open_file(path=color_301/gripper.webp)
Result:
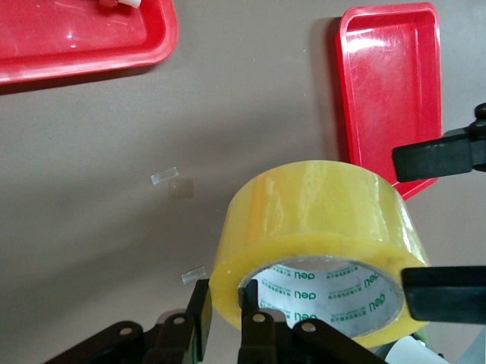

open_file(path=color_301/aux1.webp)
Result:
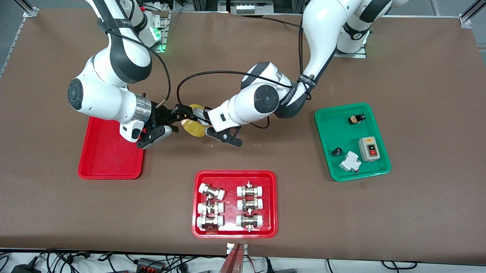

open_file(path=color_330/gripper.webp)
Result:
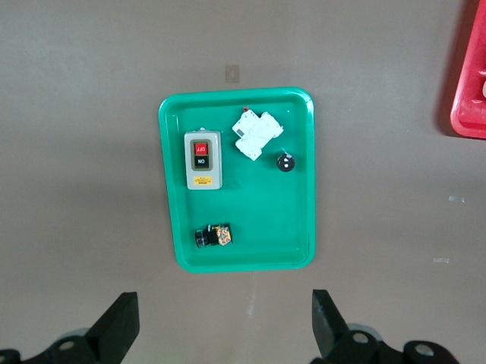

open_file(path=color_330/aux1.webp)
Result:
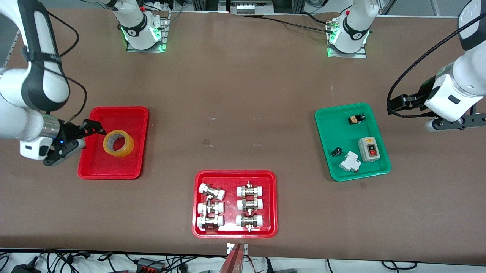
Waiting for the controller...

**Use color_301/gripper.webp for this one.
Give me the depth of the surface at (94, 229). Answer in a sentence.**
The surface at (94, 229) sits about 11.8 inches away.

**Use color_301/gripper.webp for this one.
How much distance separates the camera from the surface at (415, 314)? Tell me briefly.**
4.9 inches.

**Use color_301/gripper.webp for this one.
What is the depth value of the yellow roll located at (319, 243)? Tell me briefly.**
4.6 inches or so.

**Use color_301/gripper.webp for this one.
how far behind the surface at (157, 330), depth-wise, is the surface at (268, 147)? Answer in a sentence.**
The surface at (268, 147) is 11.1 inches farther back.

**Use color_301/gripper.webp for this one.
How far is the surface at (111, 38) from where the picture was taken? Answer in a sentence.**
I'd say 11.1 inches.

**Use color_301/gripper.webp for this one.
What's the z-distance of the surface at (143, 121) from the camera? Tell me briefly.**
Depth: 12.2 inches.

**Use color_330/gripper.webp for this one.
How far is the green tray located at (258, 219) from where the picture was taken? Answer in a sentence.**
It's 22.1 inches away.

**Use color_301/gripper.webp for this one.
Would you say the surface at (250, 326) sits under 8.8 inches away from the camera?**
yep

